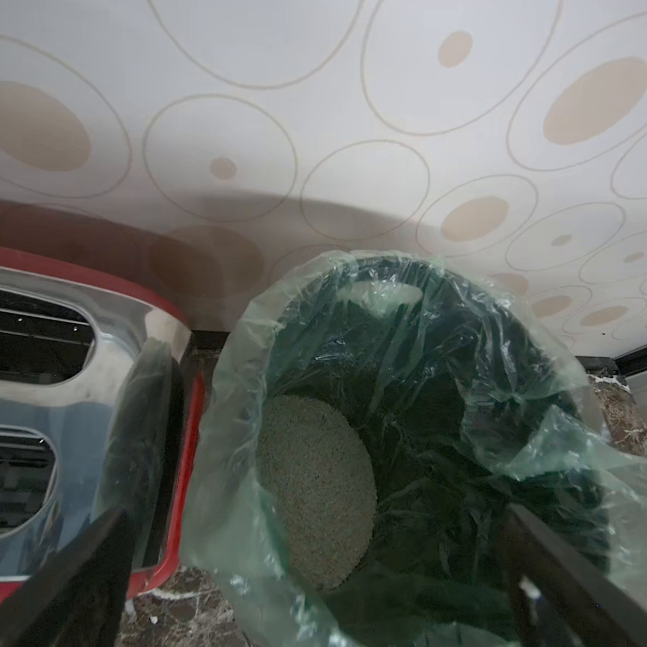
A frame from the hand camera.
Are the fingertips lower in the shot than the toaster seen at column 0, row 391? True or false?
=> True.
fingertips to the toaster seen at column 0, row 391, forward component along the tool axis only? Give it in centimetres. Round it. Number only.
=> 7
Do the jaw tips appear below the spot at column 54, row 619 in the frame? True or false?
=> False.
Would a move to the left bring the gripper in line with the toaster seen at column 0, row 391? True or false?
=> True.
